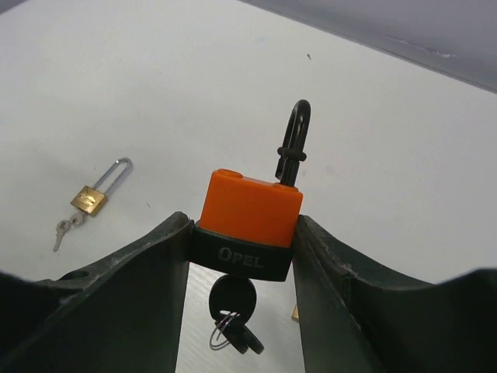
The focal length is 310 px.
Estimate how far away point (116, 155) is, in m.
0.377
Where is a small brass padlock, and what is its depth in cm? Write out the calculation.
Pixel: (90, 200)
Edges: (81, 210), (126, 158)
Size in pixels = sqrt((126 - 81)^2 + (210 - 158)^2) = 69 px
Actual size: about 8.0 cm
Distance = focal length * actual size / size in pixels = 310 * 8.0 / 69 = 35.9 cm
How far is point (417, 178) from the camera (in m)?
0.350
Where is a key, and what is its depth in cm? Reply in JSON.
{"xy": [64, 224], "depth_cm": 32.9}
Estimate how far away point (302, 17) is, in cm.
52.9
